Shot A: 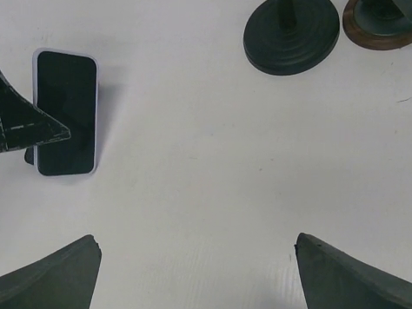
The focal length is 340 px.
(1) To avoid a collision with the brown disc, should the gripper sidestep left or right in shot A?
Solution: Left.
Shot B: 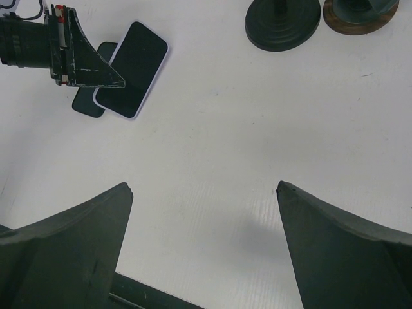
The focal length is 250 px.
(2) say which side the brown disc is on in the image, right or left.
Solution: Right.
